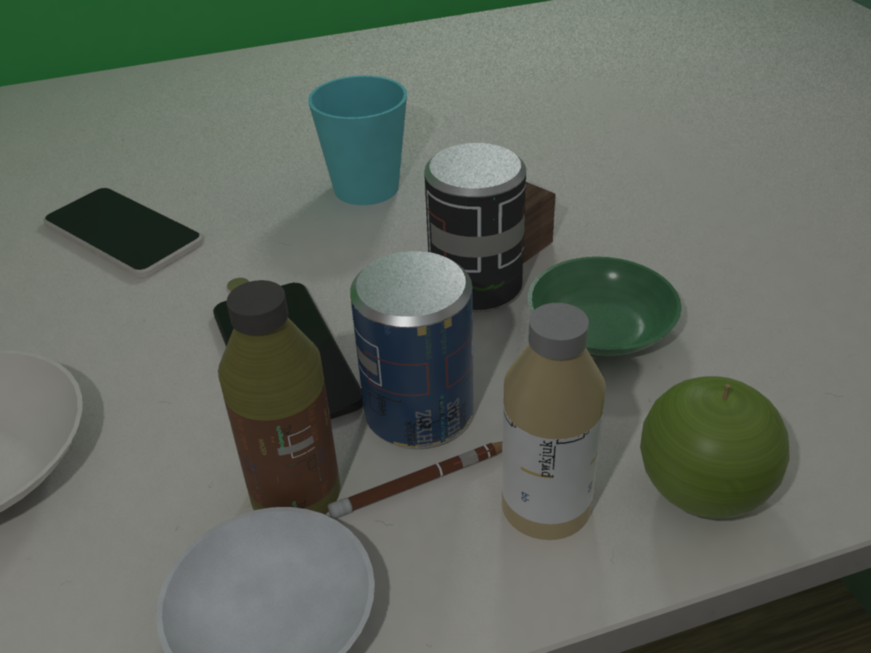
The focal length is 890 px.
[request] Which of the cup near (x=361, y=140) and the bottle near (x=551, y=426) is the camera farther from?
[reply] The cup
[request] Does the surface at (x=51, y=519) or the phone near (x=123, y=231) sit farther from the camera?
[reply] The phone near (x=123, y=231)
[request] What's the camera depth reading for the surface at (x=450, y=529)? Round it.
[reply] 53 cm
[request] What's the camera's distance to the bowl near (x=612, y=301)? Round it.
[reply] 69 cm
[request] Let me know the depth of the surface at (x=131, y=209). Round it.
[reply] 81 cm
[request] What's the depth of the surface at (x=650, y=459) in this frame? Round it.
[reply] 51 cm
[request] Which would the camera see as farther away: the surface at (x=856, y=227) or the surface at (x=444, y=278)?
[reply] The surface at (x=856, y=227)
